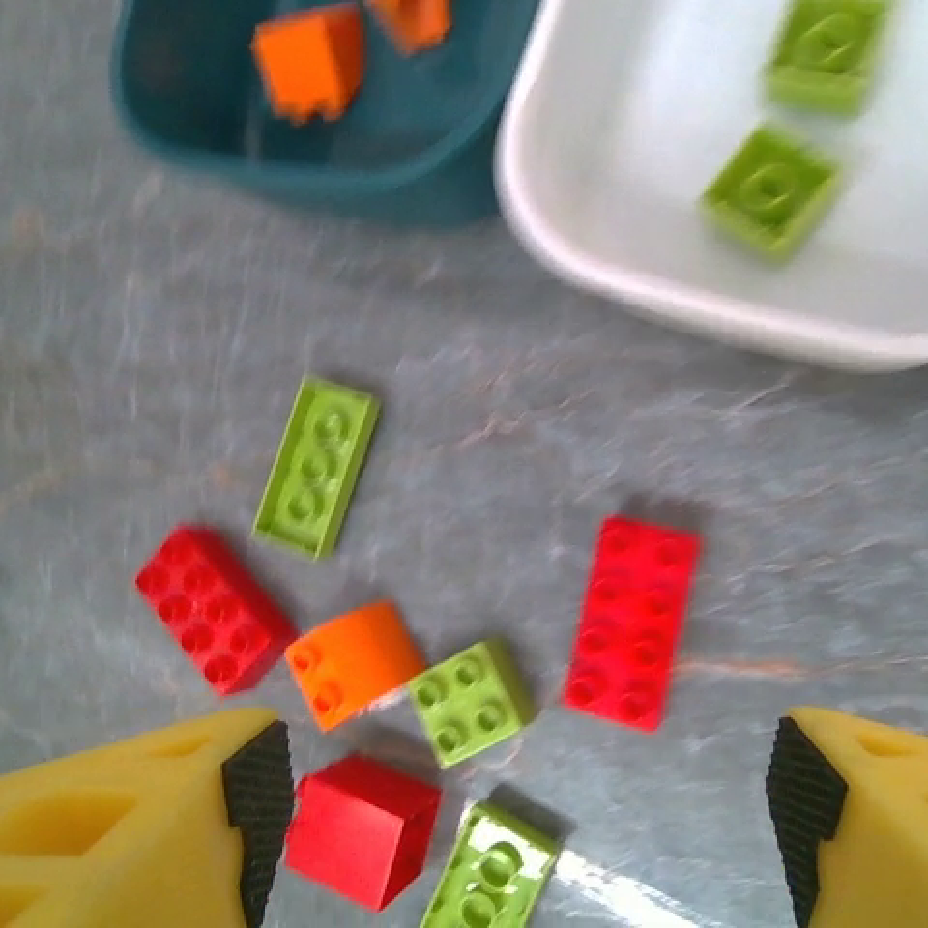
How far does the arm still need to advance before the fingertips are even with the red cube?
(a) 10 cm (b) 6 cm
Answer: (a)
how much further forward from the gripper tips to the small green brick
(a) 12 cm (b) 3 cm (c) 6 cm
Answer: (a)
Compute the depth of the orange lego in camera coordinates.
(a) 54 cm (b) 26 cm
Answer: (b)
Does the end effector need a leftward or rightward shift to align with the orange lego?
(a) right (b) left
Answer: (b)
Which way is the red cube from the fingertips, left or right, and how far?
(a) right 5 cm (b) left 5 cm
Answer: (b)
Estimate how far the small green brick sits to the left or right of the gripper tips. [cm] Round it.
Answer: left 2 cm
